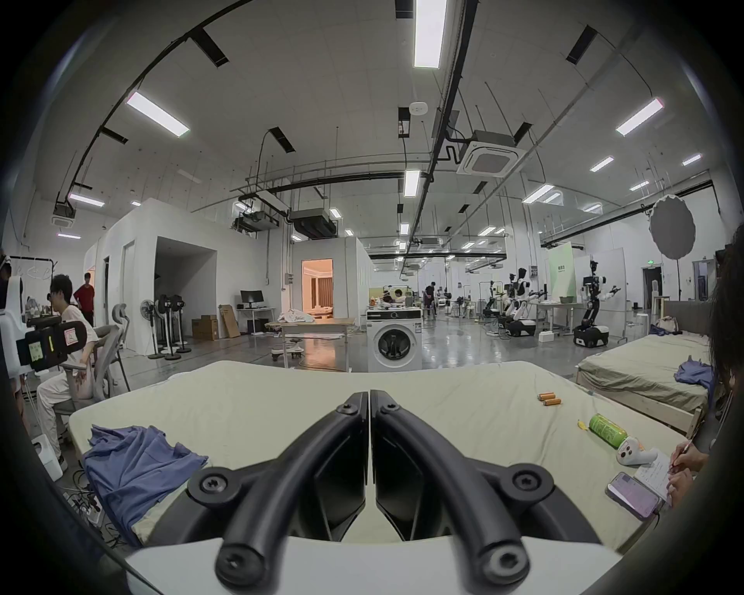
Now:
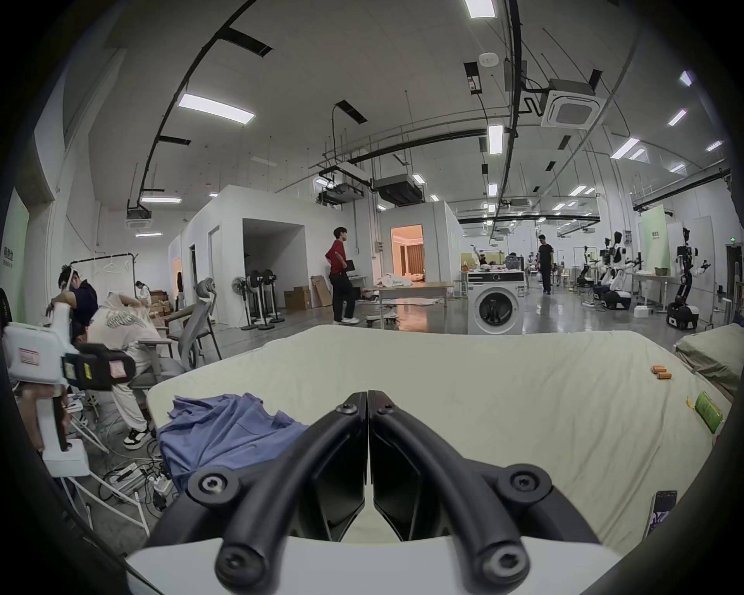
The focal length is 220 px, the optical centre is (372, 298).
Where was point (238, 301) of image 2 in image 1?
[146, 326]
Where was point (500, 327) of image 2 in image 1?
[399, 361]
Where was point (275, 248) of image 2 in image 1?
[186, 272]
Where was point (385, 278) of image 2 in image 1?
[288, 314]
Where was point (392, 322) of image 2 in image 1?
[297, 356]
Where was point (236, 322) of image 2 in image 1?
[144, 349]
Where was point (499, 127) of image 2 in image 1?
[416, 172]
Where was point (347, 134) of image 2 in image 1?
[272, 161]
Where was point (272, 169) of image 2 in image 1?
[195, 186]
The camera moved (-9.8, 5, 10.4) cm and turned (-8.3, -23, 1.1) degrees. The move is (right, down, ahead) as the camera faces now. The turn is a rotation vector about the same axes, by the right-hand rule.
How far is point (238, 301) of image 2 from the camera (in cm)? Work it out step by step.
Same point in image 1: (146, 326)
Lens distortion: too large to triangulate
Depth ≈ 416.9 cm
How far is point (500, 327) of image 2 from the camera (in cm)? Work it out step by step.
Same point in image 1: (399, 361)
Lens distortion: too large to triangulate
Depth ≈ 201.3 cm
